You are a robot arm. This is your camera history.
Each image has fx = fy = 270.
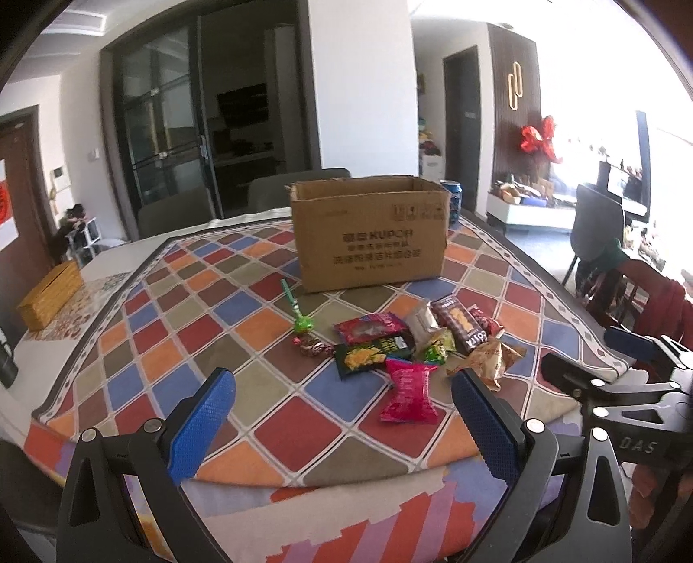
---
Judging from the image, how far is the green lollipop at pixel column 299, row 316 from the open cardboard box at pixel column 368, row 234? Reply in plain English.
Measured in 3D, the distance from the green lollipop at pixel column 299, row 316 to the open cardboard box at pixel column 368, row 234 is 14.8 cm.
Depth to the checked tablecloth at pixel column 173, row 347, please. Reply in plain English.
Measured from the camera, the checked tablecloth at pixel column 173, row 347 is 33.4 cm away.
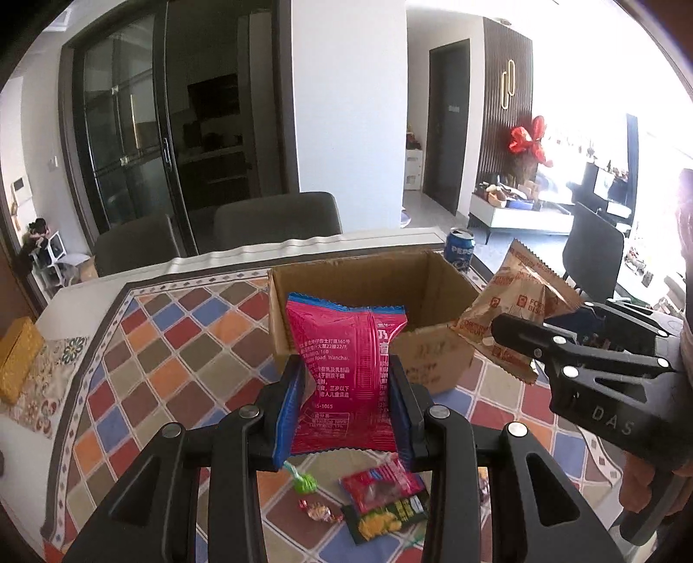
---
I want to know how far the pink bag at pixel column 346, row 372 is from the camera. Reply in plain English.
Seen from the camera, the pink bag at pixel column 346, row 372 lies at a depth of 9.9 cm.
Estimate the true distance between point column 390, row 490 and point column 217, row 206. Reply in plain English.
The straight-line distance between point column 390, row 490 and point column 217, row 206 is 347.2 cm.
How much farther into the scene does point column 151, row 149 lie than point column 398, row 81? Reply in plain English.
How much farther point column 151, row 149 is than point column 398, row 81 from the camera: 16.2 cm.
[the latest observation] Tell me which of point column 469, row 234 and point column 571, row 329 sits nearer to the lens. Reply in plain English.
Of point column 469, row 234 and point column 571, row 329, the one in front from the camera's view is point column 571, row 329.
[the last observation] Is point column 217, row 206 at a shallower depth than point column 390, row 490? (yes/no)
no
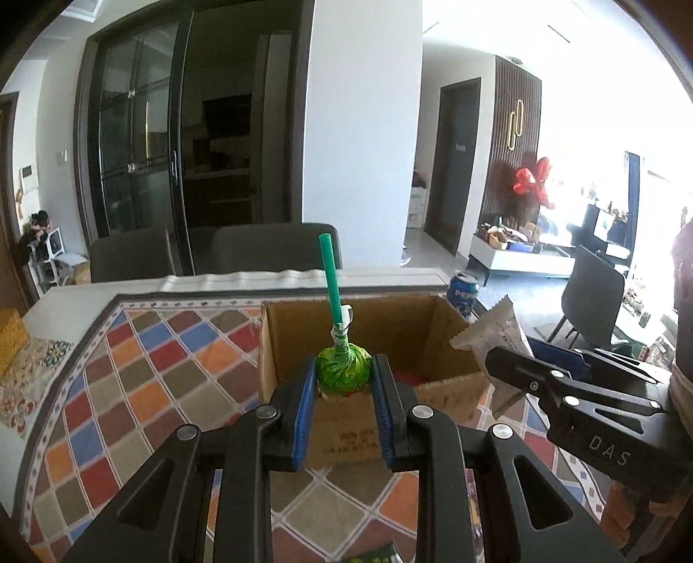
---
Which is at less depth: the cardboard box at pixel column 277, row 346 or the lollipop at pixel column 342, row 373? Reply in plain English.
For the cardboard box at pixel column 277, row 346 versus the lollipop at pixel column 342, row 373, closer to the camera is the lollipop.
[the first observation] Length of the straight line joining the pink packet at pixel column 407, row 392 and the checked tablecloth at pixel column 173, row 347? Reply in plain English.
As the crow flies, the pink packet at pixel column 407, row 392 to the checked tablecloth at pixel column 173, row 347 is 32.9 cm.
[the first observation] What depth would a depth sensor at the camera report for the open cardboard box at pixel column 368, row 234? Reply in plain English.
Measured from the camera, the open cardboard box at pixel column 368, row 234 is 36.7 cm away.
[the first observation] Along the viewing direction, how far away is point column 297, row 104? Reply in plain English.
The range from the camera to point column 297, row 104 is 131.7 cm.
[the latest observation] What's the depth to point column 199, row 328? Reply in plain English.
Judging by eye, point column 199, row 328 is 47.7 cm from the camera.
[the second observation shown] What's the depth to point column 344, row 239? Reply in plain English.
Looking through the camera, point column 344, row 239 is about 71.8 cm away.
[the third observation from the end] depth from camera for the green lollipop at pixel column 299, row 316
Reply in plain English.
The z-distance from the camera to the green lollipop at pixel column 299, row 316 is 33.7 cm.
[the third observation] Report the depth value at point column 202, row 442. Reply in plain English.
The distance from the camera to point column 202, row 442 comes out to 6.7 cm.
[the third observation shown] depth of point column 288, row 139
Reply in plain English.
Judging by eye, point column 288, row 139 is 118.9 cm from the camera.
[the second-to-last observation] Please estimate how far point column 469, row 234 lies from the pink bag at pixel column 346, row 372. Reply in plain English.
The Euclidean distance from point column 469, row 234 to the pink bag at pixel column 346, row 372 measures 50.7 cm.
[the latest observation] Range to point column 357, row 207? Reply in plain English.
Point column 357, row 207 has a depth from the camera of 139.6 cm.
